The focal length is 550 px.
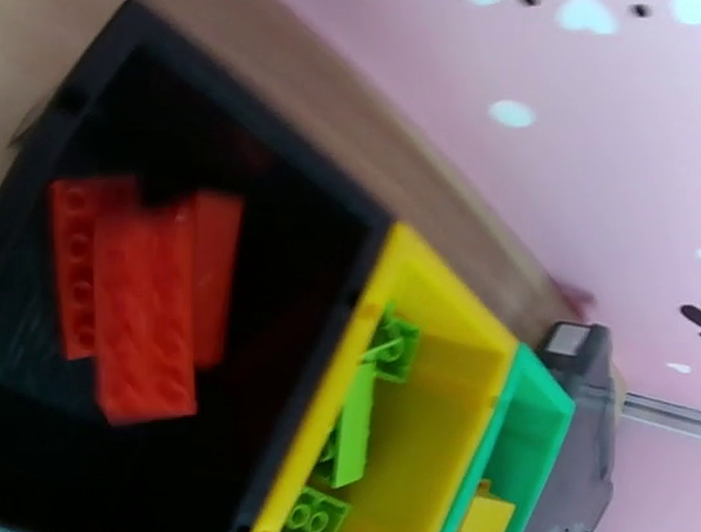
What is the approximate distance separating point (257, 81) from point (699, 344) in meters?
0.474

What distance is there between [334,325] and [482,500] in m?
0.182

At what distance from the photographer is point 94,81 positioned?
4.62 inches

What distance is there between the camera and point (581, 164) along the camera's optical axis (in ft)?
0.932

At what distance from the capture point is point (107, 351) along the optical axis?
16.8 centimetres

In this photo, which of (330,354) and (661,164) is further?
(661,164)

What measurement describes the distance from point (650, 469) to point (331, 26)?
809mm

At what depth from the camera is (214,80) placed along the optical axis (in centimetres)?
14.1

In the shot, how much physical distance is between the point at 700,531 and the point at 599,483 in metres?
0.337

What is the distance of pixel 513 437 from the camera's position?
1.185ft

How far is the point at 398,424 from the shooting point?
0.285 metres

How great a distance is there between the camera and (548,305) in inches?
18.55

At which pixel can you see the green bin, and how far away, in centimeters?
[543, 423], 35.3 centimeters

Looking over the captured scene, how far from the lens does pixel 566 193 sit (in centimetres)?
32.2

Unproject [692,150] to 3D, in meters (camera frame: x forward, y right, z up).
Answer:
(0.223, 0.173, 0.060)

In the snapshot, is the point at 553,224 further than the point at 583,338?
No

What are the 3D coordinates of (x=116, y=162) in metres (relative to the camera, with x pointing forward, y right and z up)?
(0.193, -0.089, 0.041)

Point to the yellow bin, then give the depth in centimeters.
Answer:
(436,439), 26.8 centimeters

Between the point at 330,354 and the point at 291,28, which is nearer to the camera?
the point at 330,354
